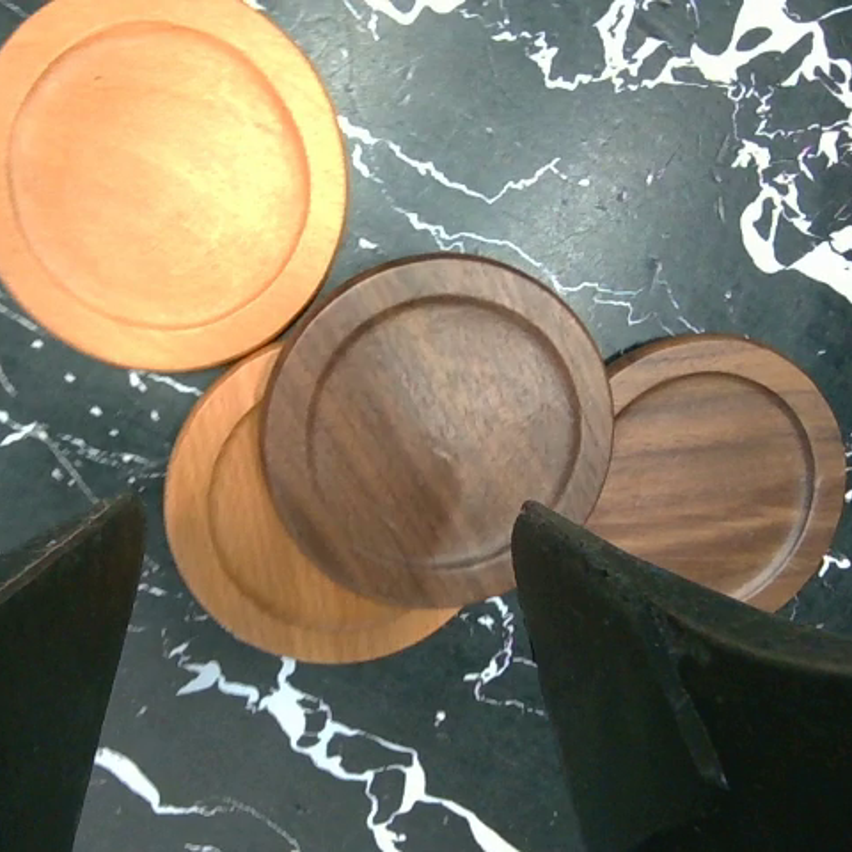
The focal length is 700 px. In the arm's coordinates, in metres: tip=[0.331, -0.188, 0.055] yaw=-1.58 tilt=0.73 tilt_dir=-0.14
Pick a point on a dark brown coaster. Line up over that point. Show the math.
Dark brown coaster: at (435, 428)
Where the gripper would land: (316, 494)
Offset right in the image ≈ 0.030 m
Offset up in the image ≈ 0.015 m
Image right, in the arm's axes = (cos(yaw), sin(yaw)) = (cos(-1.58), sin(-1.58)) = (-0.009, -1.000)
Image up, in the arm's axes = (-sin(yaw), cos(yaw)) = (1.000, -0.009)
Move = offset right · image right + offset up · image up = 0.030 · (-0.009, -1.000) + 0.015 · (1.000, -0.009) = (0.015, -0.030) m
Target = tip + move = (0.331, -0.188) + (0.015, -0.030) = (0.346, -0.218) m
Distance to move = √(0.015² + (-0.030)²) = 0.034 m
Lined up before moving (within 0.02 m)? 0.034 ≥ 0.02, so no
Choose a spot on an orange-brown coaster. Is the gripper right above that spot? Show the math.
Orange-brown coaster: at (224, 568)
Where the gripper would land: (316, 494)
Offset right in the image ≈ -0.023 m
Offset up in the image ≈ -0.021 m
Image right, in the arm's axes = (cos(yaw), sin(yaw)) = (cos(-1.58), sin(-1.58)) = (-0.009, -1.000)
Image up, in the arm's axes = (-sin(yaw), cos(yaw)) = (1.000, -0.009)
Move = offset right · image right + offset up · image up = -0.023 · (-0.009, -1.000) + (-0.021) · (1.000, -0.009) = (-0.021, 0.023) m
Target = tip + move = (0.331, -0.188) + (-0.021, 0.023) = (0.310, -0.165) m
Distance to move = √((-0.021)² + 0.023²) = 0.031 m
Lined up (within 0.02 m)? 0.031 ≥ 0.02, so no
